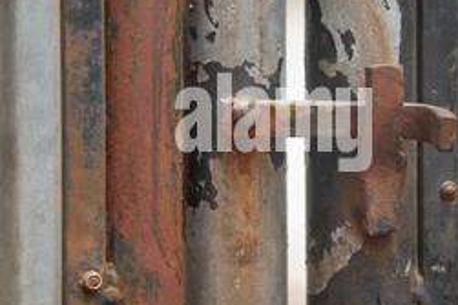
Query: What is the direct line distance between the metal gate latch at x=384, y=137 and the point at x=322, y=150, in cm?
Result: 4.3
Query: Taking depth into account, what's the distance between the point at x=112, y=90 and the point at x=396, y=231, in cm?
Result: 16.5
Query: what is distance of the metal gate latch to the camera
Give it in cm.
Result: 84.3
